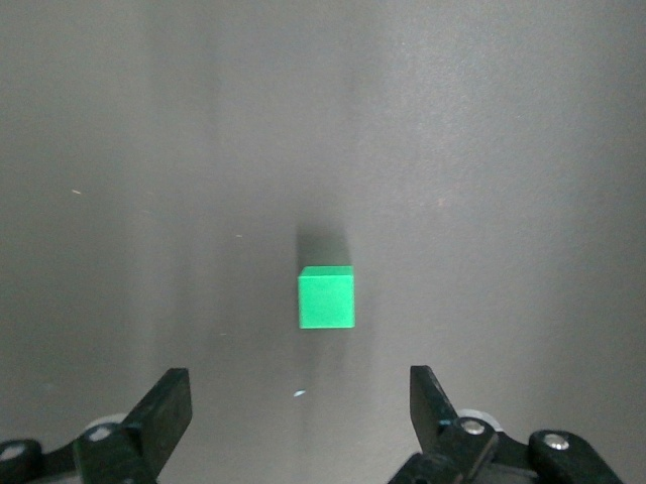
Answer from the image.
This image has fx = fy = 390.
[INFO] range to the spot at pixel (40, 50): 26.8 centimetres
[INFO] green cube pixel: (326, 297)
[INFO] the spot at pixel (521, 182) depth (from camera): 26.8 centimetres
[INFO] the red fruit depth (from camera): Not in view
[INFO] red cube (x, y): Red cube not found
